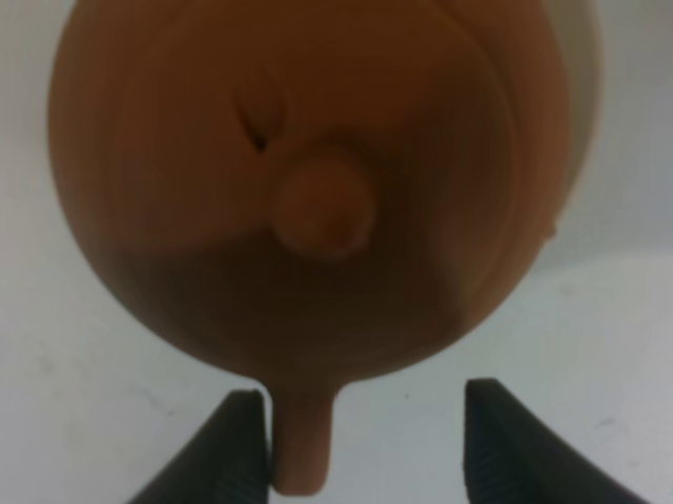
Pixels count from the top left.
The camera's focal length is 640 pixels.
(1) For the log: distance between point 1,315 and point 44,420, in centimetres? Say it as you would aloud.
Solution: Three centimetres
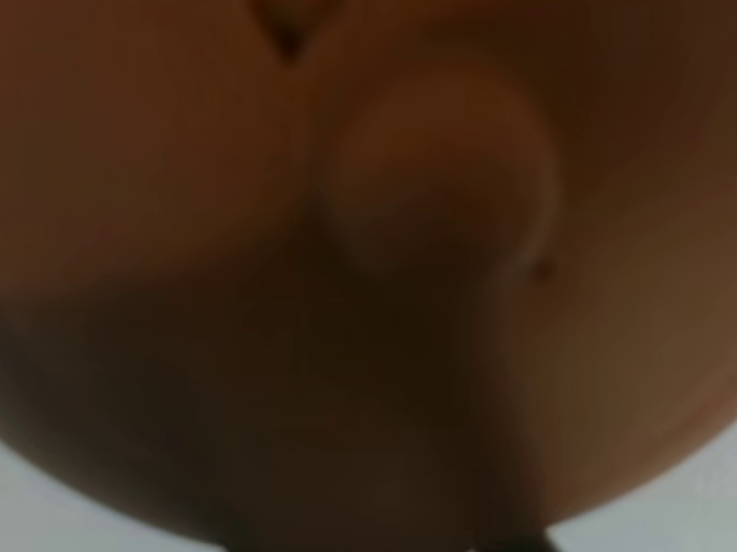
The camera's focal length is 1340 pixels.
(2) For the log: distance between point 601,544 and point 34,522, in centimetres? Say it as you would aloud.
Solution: Seven centimetres
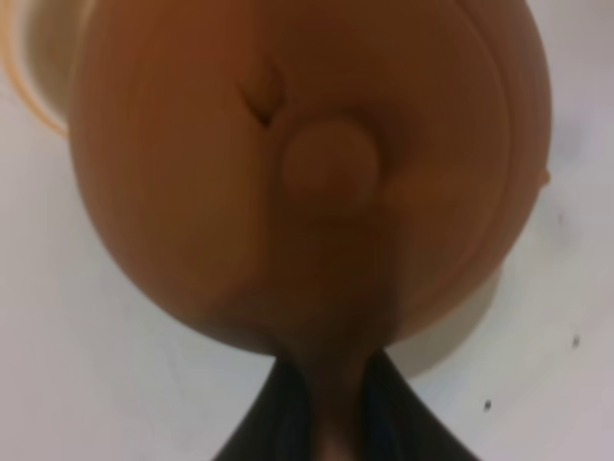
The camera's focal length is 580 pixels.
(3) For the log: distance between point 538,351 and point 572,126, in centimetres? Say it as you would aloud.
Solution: Twelve centimetres
